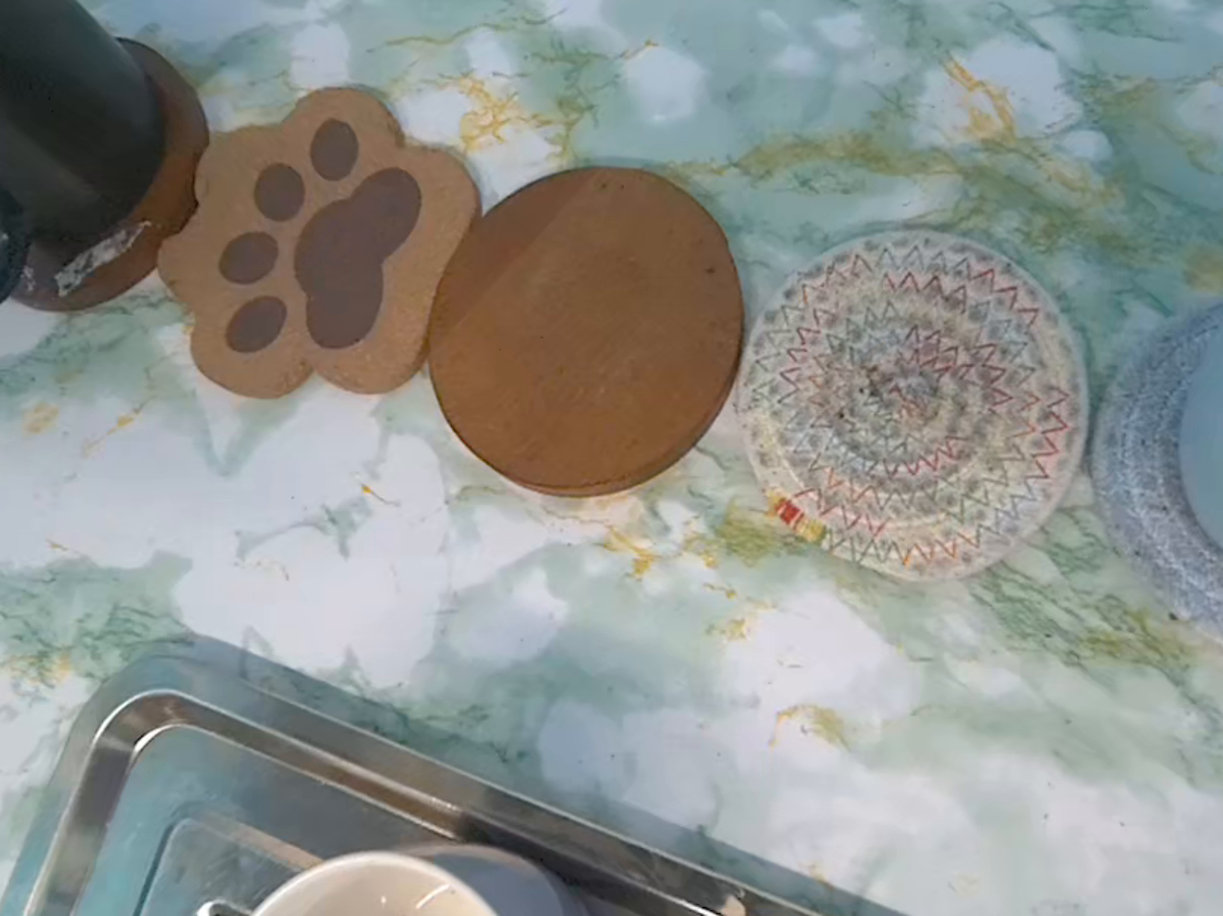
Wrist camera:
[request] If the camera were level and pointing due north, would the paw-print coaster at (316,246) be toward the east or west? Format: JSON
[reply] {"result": "west"}
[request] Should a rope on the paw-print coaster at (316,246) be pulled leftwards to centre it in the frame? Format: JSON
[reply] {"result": "no"}
